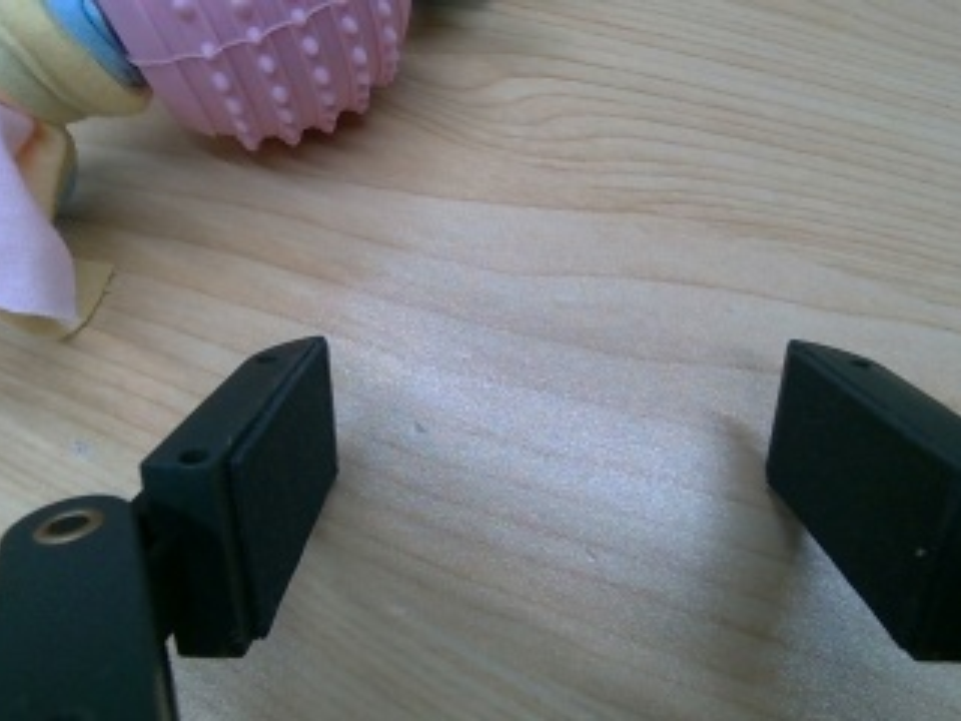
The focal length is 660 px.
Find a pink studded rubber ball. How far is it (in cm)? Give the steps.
Pixel: (256, 67)
Endpoints: (142, 75), (394, 75)
Size in the image = 394 - 142 = 252 px
Actual size: about 4.3 cm
Distance from the camera = focal length * actual size / size in the image = 660 * 4.3 / 252 = 11.3 cm
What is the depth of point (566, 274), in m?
0.12
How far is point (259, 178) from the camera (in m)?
0.13
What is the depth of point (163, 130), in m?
0.14
